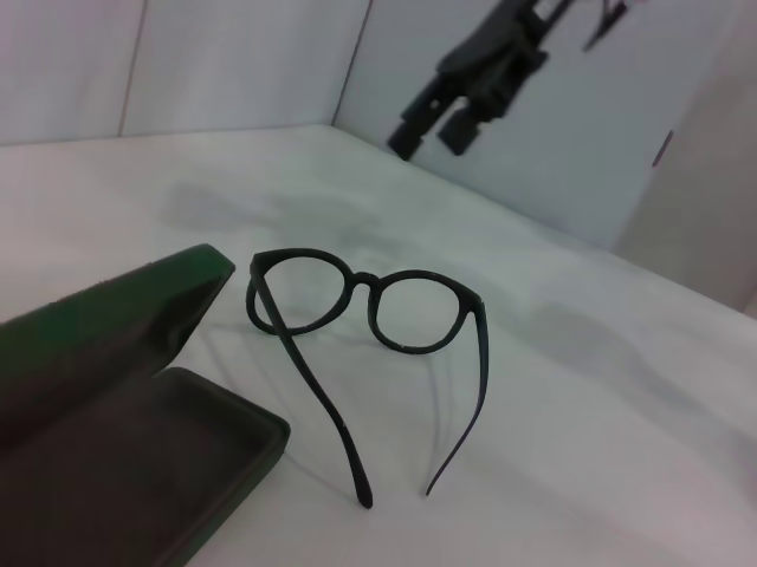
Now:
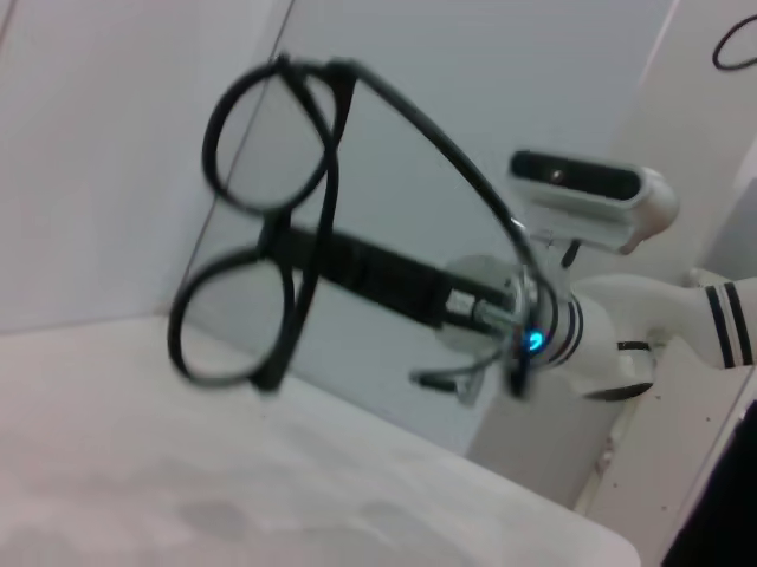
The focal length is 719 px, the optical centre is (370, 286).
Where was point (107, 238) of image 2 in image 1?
[275, 46]
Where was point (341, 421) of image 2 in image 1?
[488, 215]
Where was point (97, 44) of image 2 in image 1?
out of view
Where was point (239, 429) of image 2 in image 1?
[396, 213]
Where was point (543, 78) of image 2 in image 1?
out of view
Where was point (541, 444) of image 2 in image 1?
[700, 264]
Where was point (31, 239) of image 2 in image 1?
[215, 45]
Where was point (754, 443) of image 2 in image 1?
out of view
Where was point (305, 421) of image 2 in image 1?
[455, 212]
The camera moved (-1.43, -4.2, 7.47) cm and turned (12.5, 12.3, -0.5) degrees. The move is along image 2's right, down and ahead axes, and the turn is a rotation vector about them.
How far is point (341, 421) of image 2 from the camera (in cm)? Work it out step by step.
Same point in image 1: (488, 215)
Lens distortion: small
Corrected for the turn = (488, 215) rotated by (-12.5, -12.3, 0.5) degrees = (332, 373)
Disparity in y = 373 - 421 = -48 px
Pixels from centre = 373 - 286 = 87 px
Depth = (focal length * move down - pixels from centre * move ahead) / disparity = (719 * (-4.2) - 87 * 7.47) / (-48) = (-3019.8 - 649.89) / (-48) = -3669.69 / (-48) = 76.5 cm
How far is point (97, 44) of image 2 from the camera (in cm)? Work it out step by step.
Same point in image 1: out of view, so can't triangulate
Estimated depth ~ 56.3 cm
